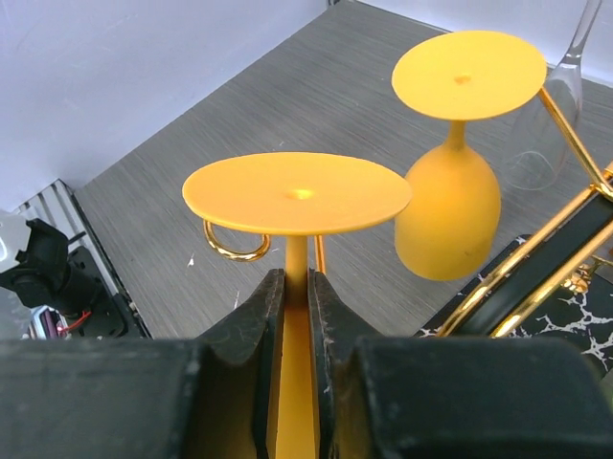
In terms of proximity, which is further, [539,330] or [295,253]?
[539,330]

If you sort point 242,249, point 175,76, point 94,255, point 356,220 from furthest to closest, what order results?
point 175,76 → point 94,255 → point 242,249 → point 356,220

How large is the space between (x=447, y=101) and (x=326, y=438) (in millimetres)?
172

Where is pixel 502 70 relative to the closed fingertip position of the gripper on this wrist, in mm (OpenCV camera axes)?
(105, -102, 42)

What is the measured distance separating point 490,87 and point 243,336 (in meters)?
0.179

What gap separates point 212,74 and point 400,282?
0.622 m

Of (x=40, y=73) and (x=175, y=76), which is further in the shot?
(x=175, y=76)

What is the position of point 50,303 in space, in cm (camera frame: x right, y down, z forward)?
(-32.5, 9.0, 48.1)

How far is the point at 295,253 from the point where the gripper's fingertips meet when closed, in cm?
2.2

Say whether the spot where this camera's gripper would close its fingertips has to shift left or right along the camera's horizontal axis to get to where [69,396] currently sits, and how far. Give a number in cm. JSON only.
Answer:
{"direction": "left", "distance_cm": 1.8}

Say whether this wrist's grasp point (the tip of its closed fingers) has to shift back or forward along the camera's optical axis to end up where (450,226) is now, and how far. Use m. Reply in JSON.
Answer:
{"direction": "forward", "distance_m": 0.109}

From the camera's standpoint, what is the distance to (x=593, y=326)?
0.358 m

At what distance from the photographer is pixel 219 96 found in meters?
0.753

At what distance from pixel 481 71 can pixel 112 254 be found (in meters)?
0.578

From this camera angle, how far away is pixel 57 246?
1.545 feet

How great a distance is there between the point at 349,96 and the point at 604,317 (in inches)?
18.95

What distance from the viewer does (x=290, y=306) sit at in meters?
0.131

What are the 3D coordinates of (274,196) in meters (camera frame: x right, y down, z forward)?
(-0.009, -0.012, 0.124)

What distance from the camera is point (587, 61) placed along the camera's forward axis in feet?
1.799

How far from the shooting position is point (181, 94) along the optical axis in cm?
79.1

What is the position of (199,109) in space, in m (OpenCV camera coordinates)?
(-0.202, -0.248, 0.747)

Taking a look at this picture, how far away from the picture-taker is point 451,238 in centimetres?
26.5

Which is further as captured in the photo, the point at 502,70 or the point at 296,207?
the point at 502,70

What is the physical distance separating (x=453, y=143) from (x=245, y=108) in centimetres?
54.2

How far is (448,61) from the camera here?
0.202 meters

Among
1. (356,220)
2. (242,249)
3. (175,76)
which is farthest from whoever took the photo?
(175,76)

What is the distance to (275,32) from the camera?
0.840 meters
